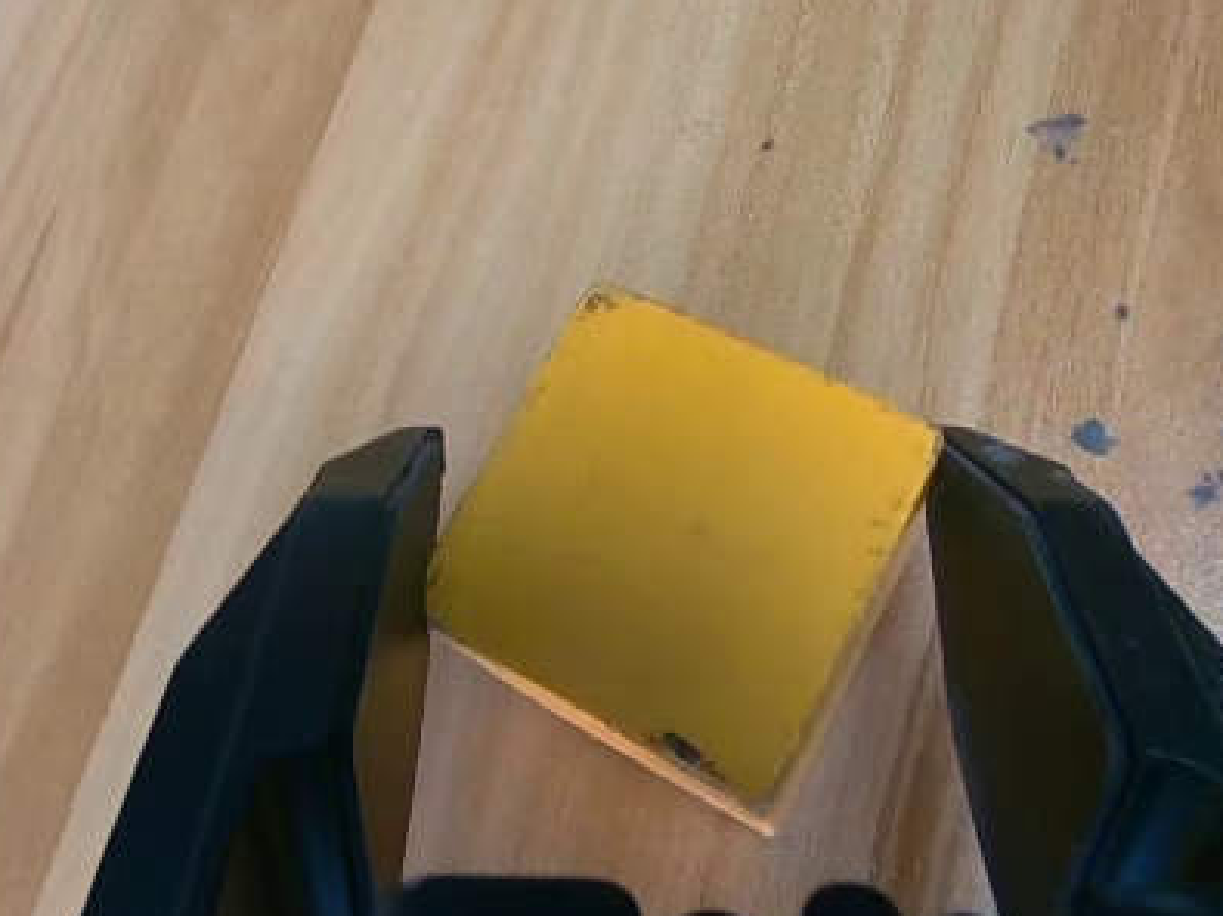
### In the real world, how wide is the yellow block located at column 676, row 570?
~4.1 cm

